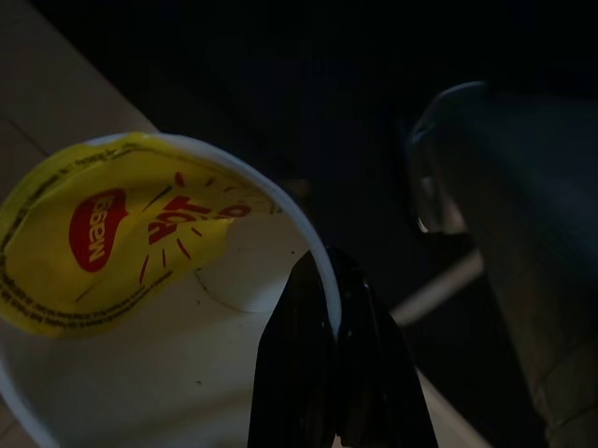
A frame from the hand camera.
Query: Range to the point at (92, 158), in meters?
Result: Approximately 0.063 m.
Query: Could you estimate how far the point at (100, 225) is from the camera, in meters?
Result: Approximately 0.080 m.
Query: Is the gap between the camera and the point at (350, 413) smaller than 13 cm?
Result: Yes.
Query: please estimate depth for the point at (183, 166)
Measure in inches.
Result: Approximately 2.7 in.
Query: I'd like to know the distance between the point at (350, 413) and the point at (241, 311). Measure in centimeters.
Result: Approximately 8.9 cm.
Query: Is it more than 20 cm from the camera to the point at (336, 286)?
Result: No.
